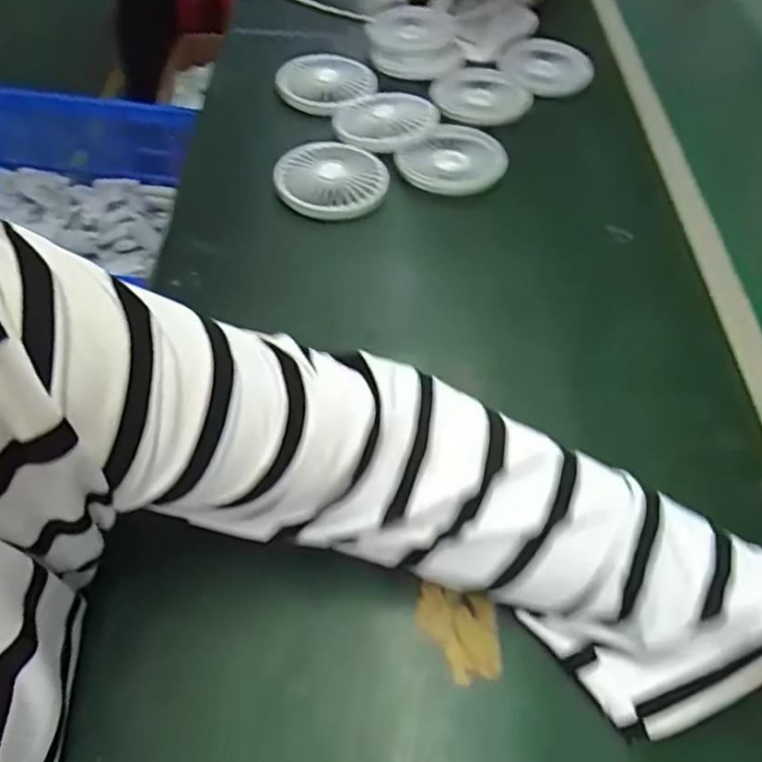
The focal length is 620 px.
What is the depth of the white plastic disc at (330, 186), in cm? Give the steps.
Opposite edges: (273, 181), (390, 181)
Real size: about 9.4 cm
Size in the image = 390 - 273 = 117 px
Distance = focal length * real size / size in the image = 620 * 9.4 / 117 = 49.8 cm
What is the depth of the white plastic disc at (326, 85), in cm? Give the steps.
Opposite edges: (274, 85), (378, 85)
Real size: about 9.5 cm
Size in the image = 378 - 274 = 104 px
Distance = focal length * real size / size in the image = 620 * 9.5 / 104 = 56.6 cm
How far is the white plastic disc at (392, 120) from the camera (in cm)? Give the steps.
Opposite edges: (336, 137), (435, 107)
Real size: about 9.0 cm
Size in the image = sqrt((435 - 336)^2 + (137 - 107)^2) = 103 px
Distance = focal length * real size / size in the image = 620 * 9.0 / 103 = 54.2 cm
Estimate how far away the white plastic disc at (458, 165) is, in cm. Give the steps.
Opposite edges: (395, 153), (505, 174)
Real size: about 9.4 cm
Size in the image = sqrt((505 - 395)^2 + (174 - 153)^2) = 112 px
Distance = focal length * real size / size in the image = 620 * 9.4 / 112 = 52.0 cm
